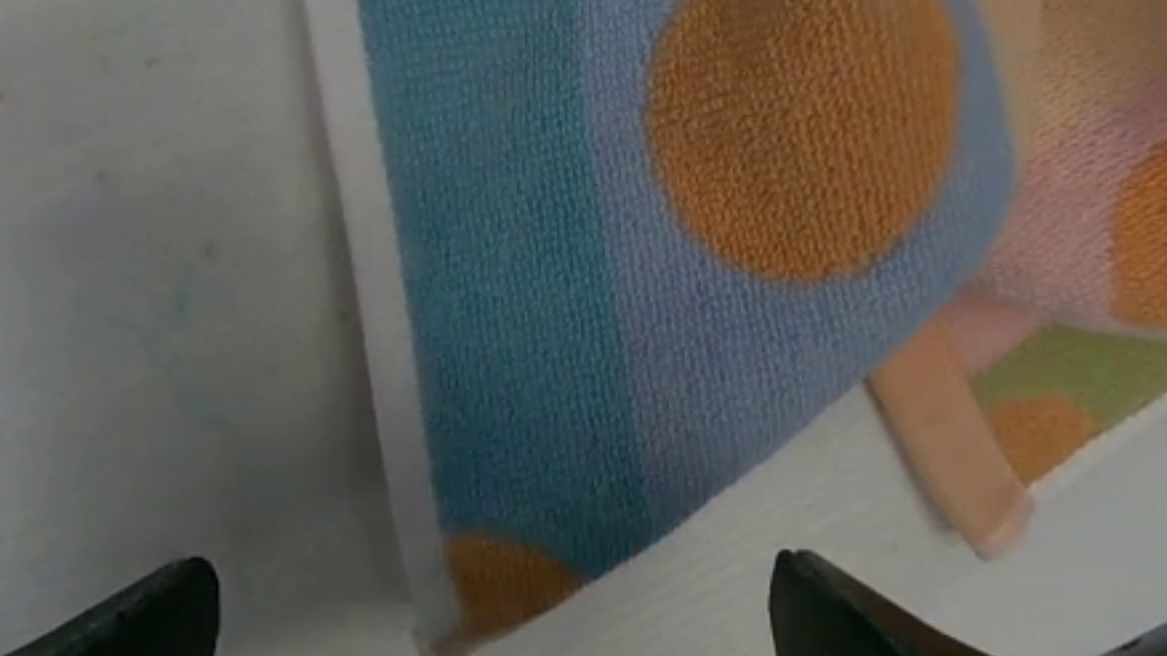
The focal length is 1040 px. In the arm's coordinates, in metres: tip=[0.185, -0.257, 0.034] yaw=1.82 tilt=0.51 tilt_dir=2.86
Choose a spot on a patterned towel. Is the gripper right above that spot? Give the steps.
Patterned towel: pixel (787, 62)
Going straight down, the gripper lands at: (471, 516)
Error right in the image ≈ 0.042 m
Error up in the image ≈ 0.069 m
Image right, in the arm's axes = (cos(yaw), sin(yaw)) = (cos(1.82), sin(1.82)) = (-0.247, 0.969)
Image up, in the arm's axes = (-sin(yaw), cos(yaw)) = (-0.969, -0.247)
Move = error right * image right + error up * image up = 0.042 * (-0.247, 0.969) + 0.069 * (-0.969, -0.247) = (-0.077, 0.024) m
New position = tip + move = (0.185, -0.257) + (-0.077, 0.024) = (0.108, -0.233) m
Distance to move = sqrt((-0.077)^2 + 0.024^2) = 0.081 m
Lined up (within 0.02 m)? 0.081 >= 0.02, so no
